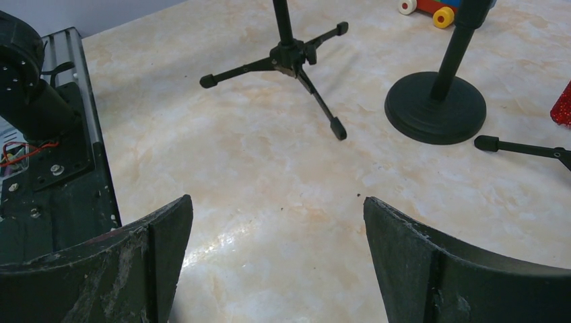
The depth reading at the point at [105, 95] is 0.438 meters.
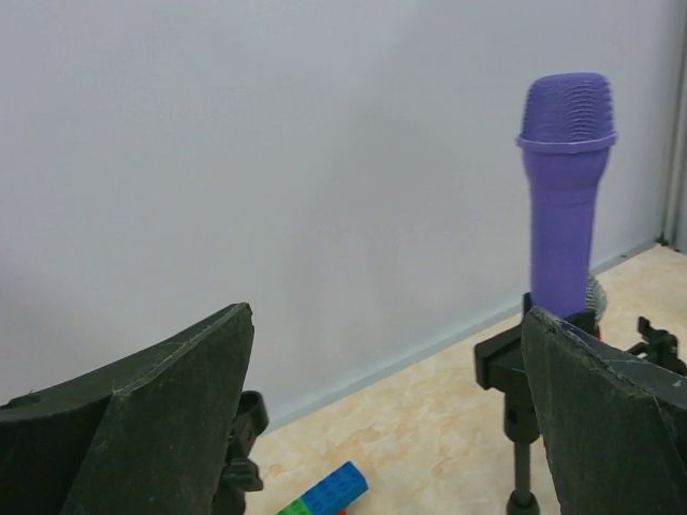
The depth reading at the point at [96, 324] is 0.546 meters.
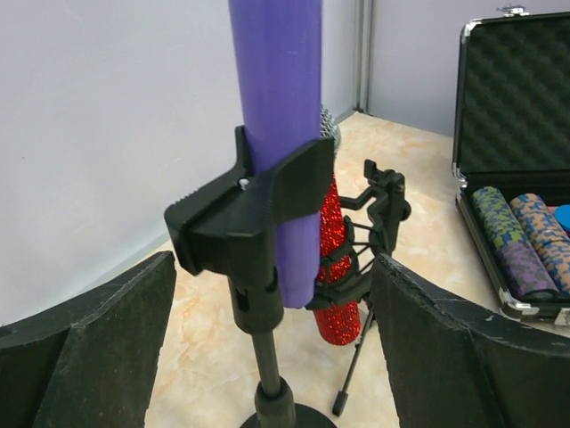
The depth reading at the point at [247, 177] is 0.151 meters.
